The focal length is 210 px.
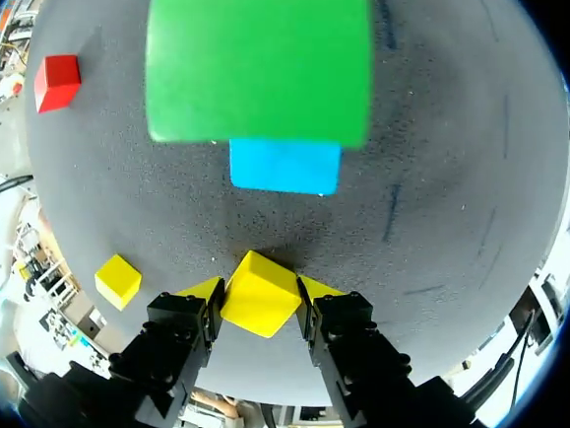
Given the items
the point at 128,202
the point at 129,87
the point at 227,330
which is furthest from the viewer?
the point at 227,330

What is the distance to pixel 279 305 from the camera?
0.09 metres

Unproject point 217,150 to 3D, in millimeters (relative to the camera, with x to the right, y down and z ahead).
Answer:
(-28, -27, 82)

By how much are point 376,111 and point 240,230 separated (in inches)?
3.15

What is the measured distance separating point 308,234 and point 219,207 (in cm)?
4.4

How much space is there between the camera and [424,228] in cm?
8.7

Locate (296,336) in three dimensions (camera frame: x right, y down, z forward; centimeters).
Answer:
(1.1, 9.4, 14.0)

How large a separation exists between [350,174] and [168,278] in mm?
135

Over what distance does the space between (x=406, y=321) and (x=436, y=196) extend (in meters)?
0.10

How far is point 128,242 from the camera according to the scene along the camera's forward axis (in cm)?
11.8

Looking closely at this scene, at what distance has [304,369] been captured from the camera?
0.571 feet

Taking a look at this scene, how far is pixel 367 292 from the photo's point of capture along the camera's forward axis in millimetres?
110

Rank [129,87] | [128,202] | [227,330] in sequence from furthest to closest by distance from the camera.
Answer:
[227,330] → [128,202] → [129,87]

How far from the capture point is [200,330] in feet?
0.21

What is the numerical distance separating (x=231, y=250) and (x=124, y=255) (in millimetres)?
102

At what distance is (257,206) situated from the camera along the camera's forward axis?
92mm

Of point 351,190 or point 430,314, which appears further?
point 430,314

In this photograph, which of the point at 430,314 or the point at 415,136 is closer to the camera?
the point at 415,136

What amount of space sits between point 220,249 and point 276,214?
3.8 centimetres

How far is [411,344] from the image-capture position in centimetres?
14.1

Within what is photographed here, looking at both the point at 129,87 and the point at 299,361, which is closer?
the point at 129,87

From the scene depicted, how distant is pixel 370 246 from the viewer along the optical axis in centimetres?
9.5

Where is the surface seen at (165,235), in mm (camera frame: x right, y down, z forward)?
(-70, 13, 108)
